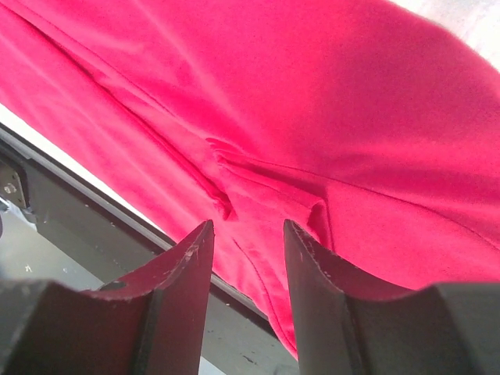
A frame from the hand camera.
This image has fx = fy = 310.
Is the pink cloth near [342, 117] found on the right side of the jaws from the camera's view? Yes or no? Yes
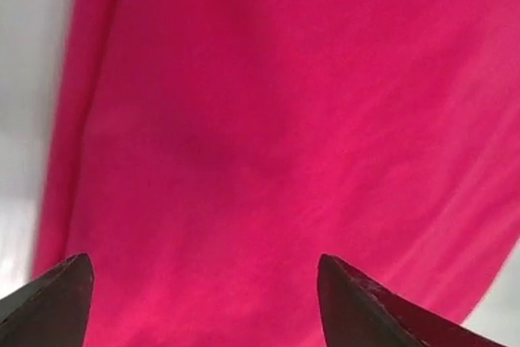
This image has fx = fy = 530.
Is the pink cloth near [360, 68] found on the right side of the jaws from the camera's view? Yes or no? Yes
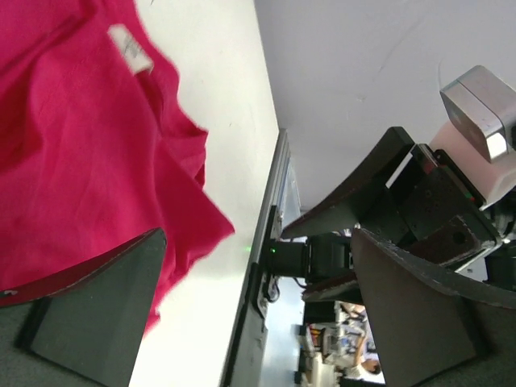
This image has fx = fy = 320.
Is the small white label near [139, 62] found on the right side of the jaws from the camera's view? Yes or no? No
